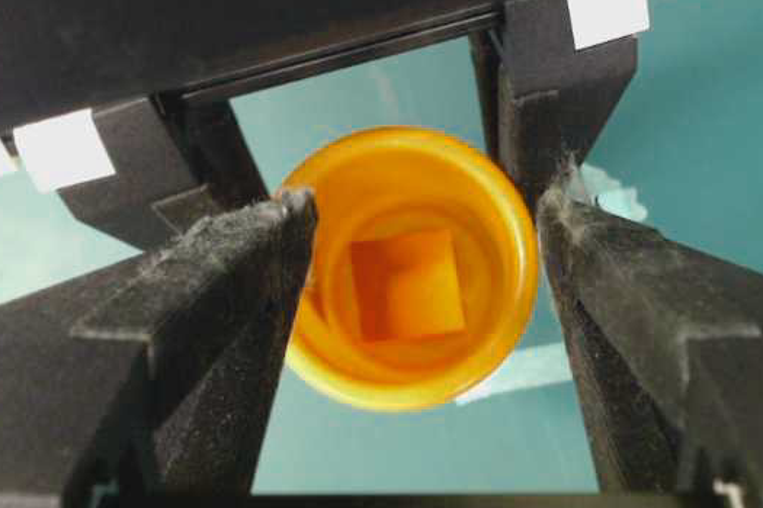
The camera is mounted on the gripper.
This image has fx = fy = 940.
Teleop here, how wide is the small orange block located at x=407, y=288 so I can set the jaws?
Approximately 21mm.

